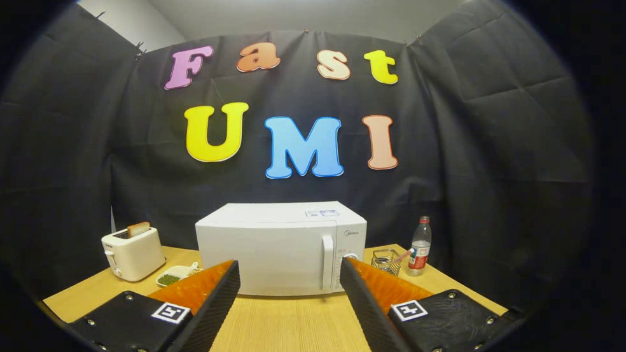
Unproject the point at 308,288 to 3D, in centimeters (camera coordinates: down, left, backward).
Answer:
(31.1, 0.5, -43.9)

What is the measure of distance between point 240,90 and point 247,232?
80.6 centimetres

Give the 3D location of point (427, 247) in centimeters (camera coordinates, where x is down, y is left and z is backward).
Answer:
(23.0, -33.8, -50.5)

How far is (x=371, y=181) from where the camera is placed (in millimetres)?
931

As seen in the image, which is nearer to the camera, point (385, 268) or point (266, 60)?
point (385, 268)

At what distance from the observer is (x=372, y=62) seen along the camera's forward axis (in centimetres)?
97.0

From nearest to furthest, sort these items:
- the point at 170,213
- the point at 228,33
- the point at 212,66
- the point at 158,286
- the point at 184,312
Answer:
1. the point at 184,312
2. the point at 158,286
3. the point at 170,213
4. the point at 212,66
5. the point at 228,33

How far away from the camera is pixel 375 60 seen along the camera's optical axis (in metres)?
0.972

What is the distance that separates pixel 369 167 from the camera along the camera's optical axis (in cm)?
93.7

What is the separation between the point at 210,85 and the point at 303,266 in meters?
0.999

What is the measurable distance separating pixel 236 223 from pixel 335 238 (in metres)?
0.216

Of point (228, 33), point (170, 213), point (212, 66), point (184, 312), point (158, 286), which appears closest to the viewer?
point (184, 312)

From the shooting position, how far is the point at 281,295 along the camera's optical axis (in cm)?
43.4

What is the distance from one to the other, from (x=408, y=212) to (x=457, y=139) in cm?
45.5

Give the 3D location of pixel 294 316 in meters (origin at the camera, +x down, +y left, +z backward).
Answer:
(0.355, 0.031, -0.358)

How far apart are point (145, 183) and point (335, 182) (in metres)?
0.900

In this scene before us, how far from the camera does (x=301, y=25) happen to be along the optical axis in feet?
3.378

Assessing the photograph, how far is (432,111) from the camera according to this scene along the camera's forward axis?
881 millimetres

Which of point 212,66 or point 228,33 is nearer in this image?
point 212,66

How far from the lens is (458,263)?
2.167ft

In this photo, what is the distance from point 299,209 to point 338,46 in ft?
3.441

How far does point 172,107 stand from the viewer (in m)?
0.815

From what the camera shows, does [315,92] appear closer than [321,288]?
No
